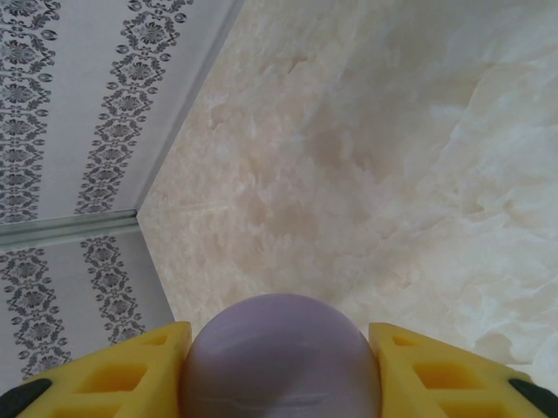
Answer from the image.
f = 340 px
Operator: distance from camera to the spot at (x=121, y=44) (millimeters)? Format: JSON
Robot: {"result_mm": 415}
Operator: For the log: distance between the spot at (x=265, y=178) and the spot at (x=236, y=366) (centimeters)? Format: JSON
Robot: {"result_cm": 34.0}
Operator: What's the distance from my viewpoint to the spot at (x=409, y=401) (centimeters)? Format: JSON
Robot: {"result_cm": 6.2}
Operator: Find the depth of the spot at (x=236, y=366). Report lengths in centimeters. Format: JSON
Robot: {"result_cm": 7.7}
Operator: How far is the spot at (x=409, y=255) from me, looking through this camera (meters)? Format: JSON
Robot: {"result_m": 0.290}
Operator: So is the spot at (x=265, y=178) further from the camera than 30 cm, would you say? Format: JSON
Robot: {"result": true}
